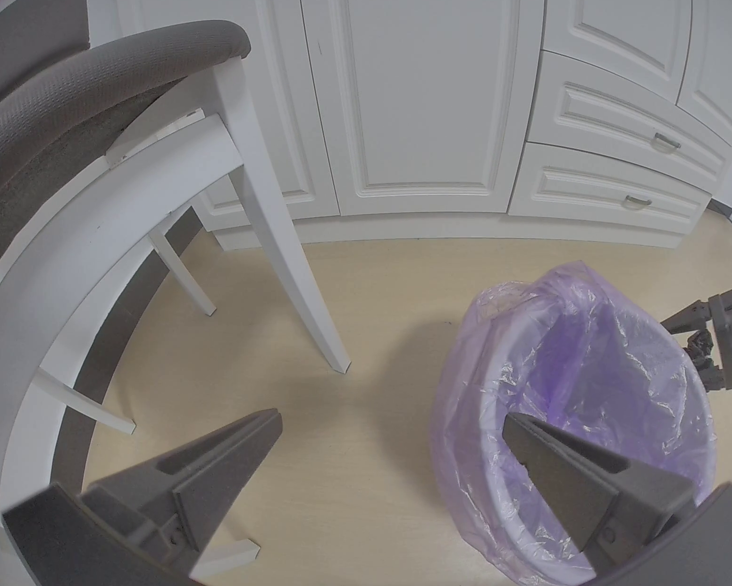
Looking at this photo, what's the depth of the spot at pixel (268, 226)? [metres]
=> Estimated at 0.190 metres.
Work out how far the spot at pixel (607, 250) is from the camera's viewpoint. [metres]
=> It's 0.505 metres away.
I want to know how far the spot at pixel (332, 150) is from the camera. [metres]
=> 0.451 metres, roughly.
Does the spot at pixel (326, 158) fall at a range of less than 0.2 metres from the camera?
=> No
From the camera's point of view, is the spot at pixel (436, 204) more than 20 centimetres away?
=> Yes
